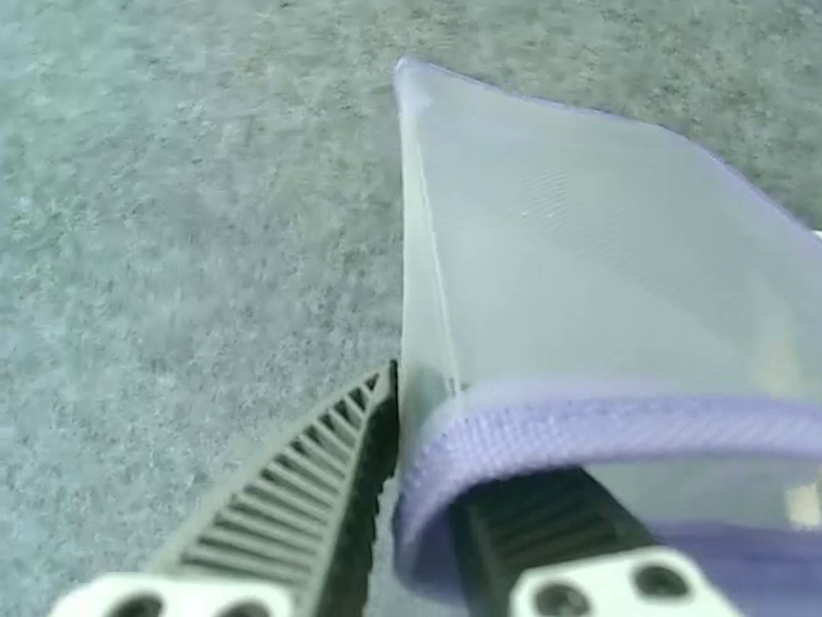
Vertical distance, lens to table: 0.27 metres.
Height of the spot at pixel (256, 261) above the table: 0.00 metres.
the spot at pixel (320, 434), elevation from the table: 0.16 metres.
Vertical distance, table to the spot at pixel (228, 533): 0.18 metres.
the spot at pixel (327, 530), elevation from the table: 0.18 metres.
